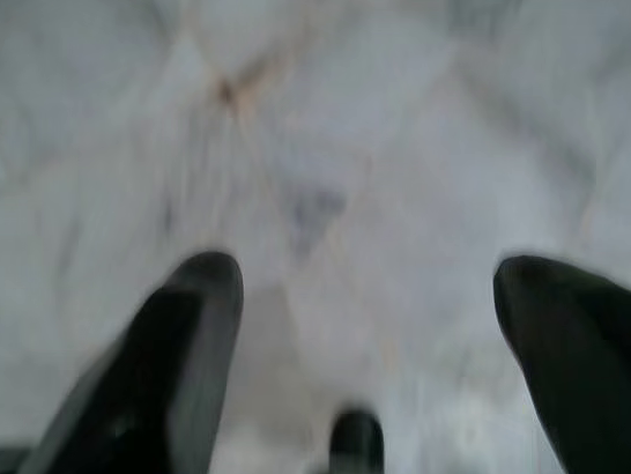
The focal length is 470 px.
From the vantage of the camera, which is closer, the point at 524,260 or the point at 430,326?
the point at 524,260

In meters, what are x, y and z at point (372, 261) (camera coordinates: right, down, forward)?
(0.081, 0.036, 0.671)

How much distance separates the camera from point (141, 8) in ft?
2.715

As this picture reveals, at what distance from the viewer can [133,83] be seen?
0.809 meters

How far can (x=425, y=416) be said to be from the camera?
0.628 metres

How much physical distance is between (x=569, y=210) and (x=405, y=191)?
21.9 centimetres

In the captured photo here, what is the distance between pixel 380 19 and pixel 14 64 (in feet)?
2.163

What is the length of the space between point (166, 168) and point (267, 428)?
0.432m

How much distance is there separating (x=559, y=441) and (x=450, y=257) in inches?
23.26

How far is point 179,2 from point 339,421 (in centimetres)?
73.8

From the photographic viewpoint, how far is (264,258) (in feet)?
2.290

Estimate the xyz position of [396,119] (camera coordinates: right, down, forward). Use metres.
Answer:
(0.120, -0.173, 0.701)

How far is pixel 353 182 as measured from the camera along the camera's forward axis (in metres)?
0.694

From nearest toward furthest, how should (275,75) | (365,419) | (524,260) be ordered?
(524,260), (365,419), (275,75)

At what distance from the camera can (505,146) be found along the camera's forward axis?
26.31 inches

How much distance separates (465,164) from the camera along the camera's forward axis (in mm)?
672

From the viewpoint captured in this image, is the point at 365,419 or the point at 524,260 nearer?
the point at 524,260

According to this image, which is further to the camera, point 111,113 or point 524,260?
point 111,113

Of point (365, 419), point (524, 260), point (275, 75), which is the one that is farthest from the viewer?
point (275, 75)

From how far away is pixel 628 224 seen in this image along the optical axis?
0.633 m

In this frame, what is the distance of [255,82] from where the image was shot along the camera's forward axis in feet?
2.485

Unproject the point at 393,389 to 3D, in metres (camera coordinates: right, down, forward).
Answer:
(0.106, 0.207, 0.639)

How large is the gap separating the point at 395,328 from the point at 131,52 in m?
0.649
